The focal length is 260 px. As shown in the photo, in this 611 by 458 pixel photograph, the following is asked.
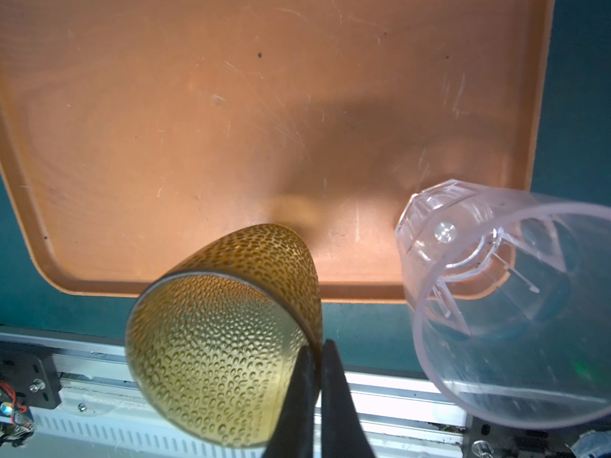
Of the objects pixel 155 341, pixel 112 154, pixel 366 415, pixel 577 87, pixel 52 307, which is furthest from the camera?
pixel 52 307

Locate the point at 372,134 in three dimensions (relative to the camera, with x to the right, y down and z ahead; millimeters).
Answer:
(43, -57, 161)

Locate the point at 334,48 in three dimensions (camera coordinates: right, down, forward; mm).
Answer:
(18, -103, 150)

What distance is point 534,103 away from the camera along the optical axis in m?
0.14

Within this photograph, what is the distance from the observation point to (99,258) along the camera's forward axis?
0.762ft

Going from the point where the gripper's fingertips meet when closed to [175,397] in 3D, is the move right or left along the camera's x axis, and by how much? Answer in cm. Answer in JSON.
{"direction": "left", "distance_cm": 5.4}

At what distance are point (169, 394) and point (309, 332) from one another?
69 mm

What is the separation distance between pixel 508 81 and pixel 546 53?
19 mm

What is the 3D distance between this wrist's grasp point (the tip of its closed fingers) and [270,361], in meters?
0.04

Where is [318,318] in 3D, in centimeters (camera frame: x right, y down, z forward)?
(0.6, 3.3, 10.8)

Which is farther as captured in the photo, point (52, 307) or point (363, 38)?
point (52, 307)

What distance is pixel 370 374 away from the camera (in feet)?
0.73

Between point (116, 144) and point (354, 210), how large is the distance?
0.18 m

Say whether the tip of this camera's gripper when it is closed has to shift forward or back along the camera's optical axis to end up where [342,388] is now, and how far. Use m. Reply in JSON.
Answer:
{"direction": "back", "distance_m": 0.023}

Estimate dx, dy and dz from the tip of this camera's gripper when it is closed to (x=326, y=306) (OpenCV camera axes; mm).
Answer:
(17, 13, 112)

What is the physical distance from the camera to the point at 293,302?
9.2 cm

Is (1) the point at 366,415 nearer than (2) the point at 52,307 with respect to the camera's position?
Yes

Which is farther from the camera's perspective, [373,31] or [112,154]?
[112,154]

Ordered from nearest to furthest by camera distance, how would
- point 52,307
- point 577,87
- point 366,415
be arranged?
point 577,87
point 366,415
point 52,307

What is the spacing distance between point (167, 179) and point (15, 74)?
5.40 inches

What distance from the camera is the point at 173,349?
118mm

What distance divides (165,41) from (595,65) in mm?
257

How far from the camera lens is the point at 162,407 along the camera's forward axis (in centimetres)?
10.9

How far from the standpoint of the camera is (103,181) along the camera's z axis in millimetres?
207

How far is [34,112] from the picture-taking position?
0.20m

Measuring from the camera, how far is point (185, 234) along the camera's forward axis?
0.685 ft

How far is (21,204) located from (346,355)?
0.979 feet
